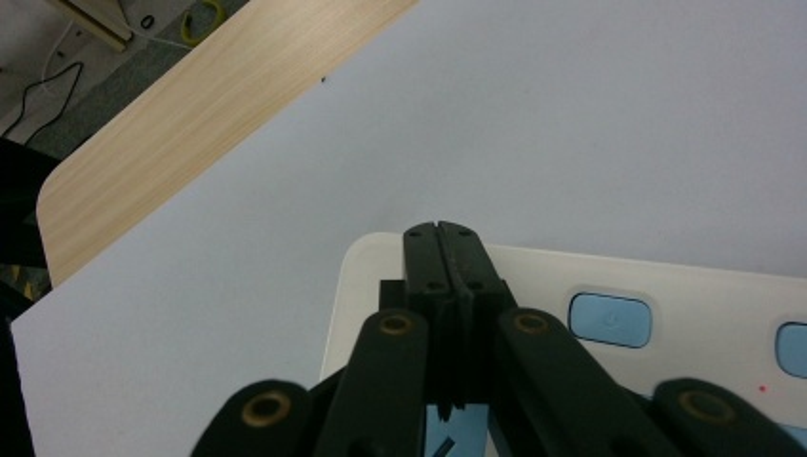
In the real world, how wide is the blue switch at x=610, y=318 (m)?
0.011

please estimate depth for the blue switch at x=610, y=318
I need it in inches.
3.9

